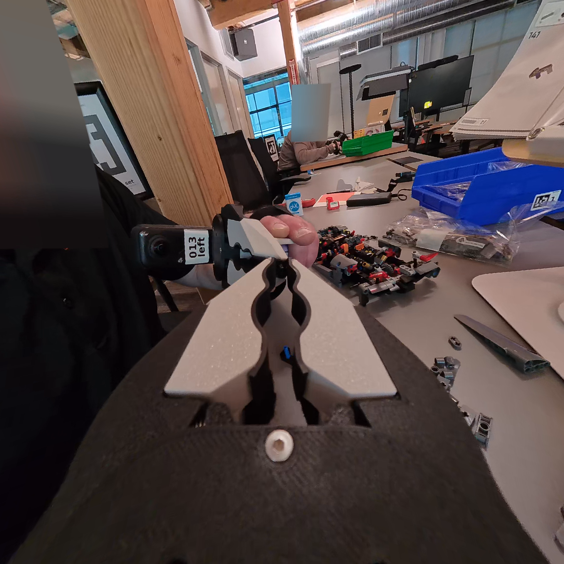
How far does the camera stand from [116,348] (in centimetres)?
30.6

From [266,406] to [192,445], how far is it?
21.2cm

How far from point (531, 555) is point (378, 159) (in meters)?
1.849

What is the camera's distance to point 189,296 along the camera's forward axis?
2049 mm

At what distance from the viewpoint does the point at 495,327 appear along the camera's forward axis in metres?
0.264

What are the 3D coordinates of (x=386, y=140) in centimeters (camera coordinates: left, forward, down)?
(-71.9, 162.8, -97.1)

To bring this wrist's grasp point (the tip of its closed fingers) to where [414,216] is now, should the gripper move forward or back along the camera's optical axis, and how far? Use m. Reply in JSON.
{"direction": "forward", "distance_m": 0.376}

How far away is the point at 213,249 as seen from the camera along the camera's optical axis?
28.2 centimetres

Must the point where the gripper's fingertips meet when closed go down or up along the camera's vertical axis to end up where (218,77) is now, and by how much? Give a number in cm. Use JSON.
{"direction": "up", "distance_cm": 383.8}

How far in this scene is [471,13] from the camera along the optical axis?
189.14 inches

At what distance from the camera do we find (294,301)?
106 mm

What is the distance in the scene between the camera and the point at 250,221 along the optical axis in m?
0.193

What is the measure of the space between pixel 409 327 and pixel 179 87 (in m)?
0.741

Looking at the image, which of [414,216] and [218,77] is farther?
[218,77]

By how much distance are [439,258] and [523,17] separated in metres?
8.340

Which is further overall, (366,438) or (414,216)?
(414,216)

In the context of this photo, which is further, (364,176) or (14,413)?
(364,176)

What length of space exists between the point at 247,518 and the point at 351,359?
1.79 inches

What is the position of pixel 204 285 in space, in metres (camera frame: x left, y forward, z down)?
(0.164, 0.498, 0.007)

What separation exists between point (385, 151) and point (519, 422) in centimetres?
185.5

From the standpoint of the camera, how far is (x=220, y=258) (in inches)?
10.00

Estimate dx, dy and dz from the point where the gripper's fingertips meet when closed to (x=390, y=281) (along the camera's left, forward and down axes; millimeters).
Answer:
(-148, 171, 15)

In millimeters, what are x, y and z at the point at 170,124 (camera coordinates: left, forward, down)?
(282, 598, -399)

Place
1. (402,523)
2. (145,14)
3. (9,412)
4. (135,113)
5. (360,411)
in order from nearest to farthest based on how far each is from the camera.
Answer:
(402,523) < (360,411) < (9,412) < (145,14) < (135,113)

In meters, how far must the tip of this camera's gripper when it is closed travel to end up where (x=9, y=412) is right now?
0.277

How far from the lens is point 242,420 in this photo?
234 mm

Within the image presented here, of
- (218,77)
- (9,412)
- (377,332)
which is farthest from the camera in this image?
(218,77)
